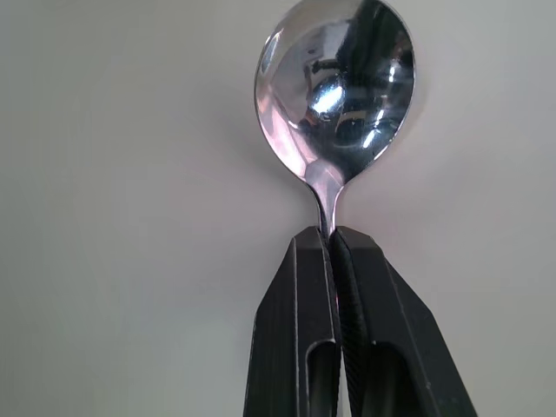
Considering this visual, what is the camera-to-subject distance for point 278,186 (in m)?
0.106

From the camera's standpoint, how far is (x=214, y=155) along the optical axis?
0.107m

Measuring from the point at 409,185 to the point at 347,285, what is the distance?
0.158 feet

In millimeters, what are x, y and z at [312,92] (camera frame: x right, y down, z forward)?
(11, -32, 96)

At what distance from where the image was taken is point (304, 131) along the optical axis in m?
0.097

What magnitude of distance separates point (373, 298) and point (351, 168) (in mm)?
43

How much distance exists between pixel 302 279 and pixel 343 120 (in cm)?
4.9

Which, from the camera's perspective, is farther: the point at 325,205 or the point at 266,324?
the point at 325,205

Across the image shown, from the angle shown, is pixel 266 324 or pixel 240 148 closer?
pixel 266 324

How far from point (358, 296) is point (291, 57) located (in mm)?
67

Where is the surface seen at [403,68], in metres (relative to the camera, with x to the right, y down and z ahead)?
(0.036, -0.039, 0.095)

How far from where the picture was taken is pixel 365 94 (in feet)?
0.311

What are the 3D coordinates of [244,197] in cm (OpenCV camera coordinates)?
(-0.9, -0.3, 10.6)

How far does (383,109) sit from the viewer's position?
3.76 inches

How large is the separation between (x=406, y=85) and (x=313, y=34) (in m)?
0.029

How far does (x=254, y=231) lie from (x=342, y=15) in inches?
2.61

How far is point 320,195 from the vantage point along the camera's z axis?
3.87 inches

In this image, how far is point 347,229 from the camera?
8.9 centimetres

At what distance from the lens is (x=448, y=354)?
0.058 metres

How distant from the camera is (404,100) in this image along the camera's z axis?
0.096m
